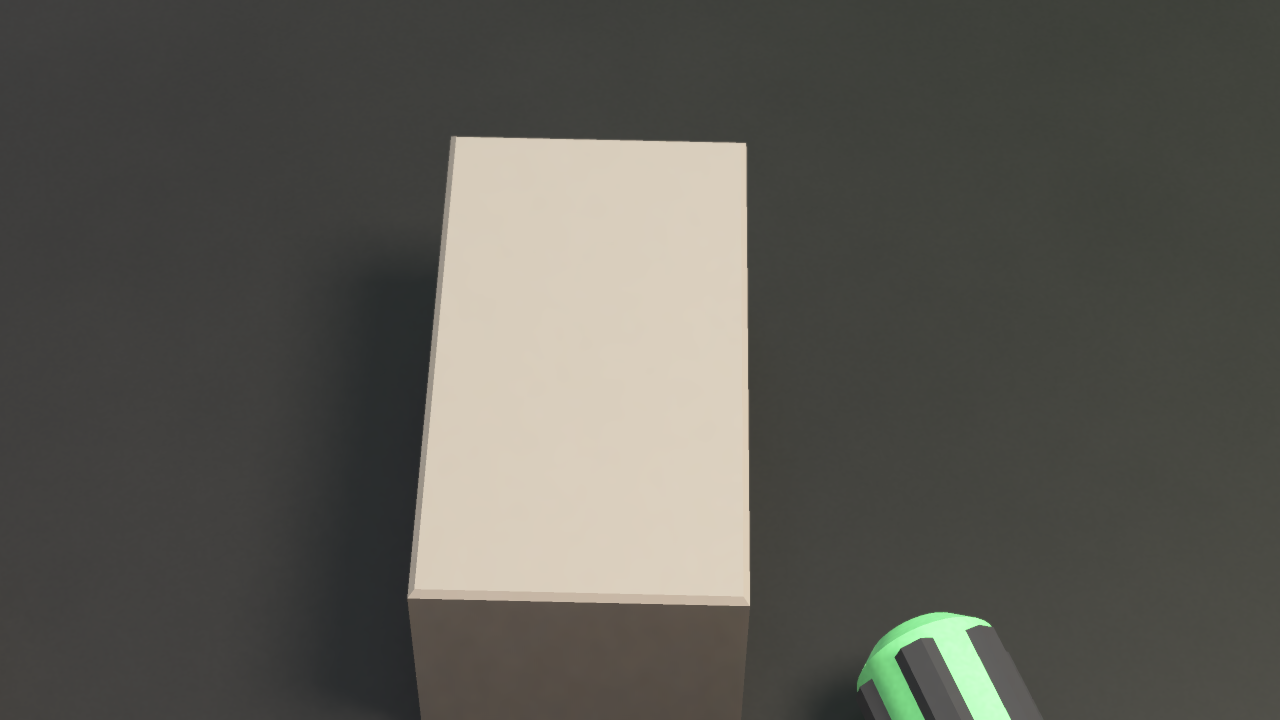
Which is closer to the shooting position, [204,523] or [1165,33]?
[204,523]

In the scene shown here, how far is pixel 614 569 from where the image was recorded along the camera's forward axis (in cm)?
29.3

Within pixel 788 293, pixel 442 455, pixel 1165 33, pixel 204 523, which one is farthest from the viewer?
pixel 1165 33

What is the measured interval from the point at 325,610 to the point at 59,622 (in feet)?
0.113

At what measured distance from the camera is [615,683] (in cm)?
30.5

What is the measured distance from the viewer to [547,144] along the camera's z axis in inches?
13.23

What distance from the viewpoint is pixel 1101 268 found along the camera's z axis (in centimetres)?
36.3

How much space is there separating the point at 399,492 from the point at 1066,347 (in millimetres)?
97

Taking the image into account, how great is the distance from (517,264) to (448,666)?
54 millimetres

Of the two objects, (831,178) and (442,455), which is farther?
(831,178)

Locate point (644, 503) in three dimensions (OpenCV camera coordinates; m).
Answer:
(0.001, 0.017, 0.299)

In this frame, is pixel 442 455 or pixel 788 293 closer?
pixel 442 455

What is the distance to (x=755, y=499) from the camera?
0.336 m

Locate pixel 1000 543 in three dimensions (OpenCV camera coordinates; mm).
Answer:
(48, 24, 332)

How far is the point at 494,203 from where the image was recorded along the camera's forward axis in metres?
0.329

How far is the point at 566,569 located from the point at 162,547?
67 mm

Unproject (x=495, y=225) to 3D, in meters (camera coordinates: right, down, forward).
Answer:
(-0.019, -0.018, 0.327)

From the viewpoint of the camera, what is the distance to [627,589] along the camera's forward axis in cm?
29.1

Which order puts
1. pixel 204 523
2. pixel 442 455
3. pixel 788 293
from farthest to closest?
pixel 788 293 > pixel 204 523 > pixel 442 455

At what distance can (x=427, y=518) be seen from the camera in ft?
0.975

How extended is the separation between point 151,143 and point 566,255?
0.281 ft

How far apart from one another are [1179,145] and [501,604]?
145 millimetres

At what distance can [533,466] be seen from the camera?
0.992ft
